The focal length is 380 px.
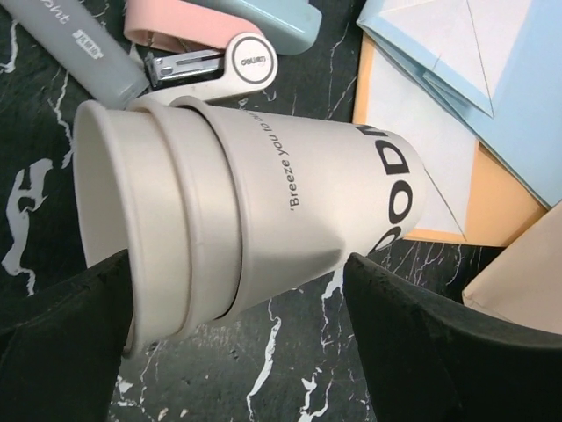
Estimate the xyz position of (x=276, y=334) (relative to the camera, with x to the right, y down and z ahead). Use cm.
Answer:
(-0.3, 7.4, 22.6)

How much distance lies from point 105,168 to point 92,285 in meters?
0.052

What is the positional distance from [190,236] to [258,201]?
0.024 meters

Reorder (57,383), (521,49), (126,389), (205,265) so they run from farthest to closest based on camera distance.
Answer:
(521,49) > (126,389) > (205,265) > (57,383)

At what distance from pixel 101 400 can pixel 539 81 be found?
344 mm

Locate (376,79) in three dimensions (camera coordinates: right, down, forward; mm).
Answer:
(58, -80, 238)

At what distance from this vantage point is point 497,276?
0.953 ft

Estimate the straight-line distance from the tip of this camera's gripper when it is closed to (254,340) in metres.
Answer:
0.090

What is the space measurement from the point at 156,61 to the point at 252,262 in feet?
0.327

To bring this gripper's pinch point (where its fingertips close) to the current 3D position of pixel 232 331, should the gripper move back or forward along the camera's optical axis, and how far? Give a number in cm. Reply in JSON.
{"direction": "forward", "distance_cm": 6.3}

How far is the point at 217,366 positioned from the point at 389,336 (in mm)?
133

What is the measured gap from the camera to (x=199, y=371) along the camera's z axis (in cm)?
20.4

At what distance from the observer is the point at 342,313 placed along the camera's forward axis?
250mm

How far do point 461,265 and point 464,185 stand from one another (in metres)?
0.066

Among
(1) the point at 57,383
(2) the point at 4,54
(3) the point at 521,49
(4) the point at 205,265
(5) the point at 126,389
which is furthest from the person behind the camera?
(3) the point at 521,49

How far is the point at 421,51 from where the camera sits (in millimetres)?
233

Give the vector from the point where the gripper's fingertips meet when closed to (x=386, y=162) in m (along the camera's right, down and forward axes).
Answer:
(0.060, -0.039, 0.014)

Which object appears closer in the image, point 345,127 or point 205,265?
point 205,265

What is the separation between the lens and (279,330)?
227mm

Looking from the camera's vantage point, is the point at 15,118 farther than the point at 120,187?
Yes

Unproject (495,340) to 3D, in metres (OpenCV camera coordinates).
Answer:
(0.036, 0.022, 0.068)

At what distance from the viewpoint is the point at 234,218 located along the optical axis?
0.366 feet

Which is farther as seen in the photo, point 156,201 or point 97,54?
point 97,54

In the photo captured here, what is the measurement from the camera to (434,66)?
0.775 ft

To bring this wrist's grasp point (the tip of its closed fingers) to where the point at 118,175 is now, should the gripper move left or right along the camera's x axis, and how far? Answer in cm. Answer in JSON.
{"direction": "left", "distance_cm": 2.6}

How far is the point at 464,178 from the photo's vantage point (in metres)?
0.279

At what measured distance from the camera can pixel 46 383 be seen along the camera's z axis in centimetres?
7.7
